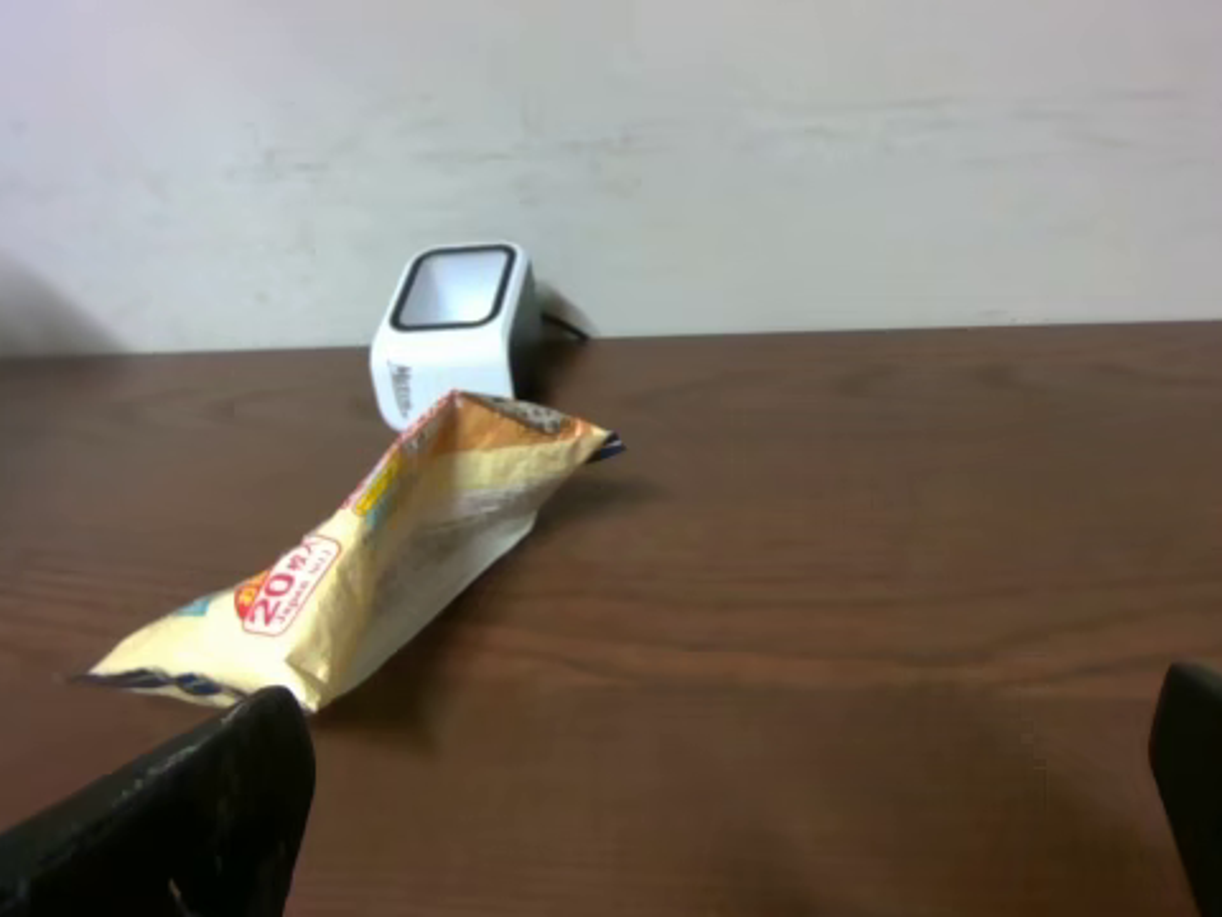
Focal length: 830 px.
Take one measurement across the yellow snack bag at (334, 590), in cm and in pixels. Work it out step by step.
True span ≈ 17.7 cm
Edges: (190, 700), (565, 416)
Span in pixels = √((565 - 190)² + (700 - 416)²) = 470 px
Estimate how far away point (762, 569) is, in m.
0.382
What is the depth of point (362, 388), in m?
0.593
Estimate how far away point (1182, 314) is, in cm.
58.1
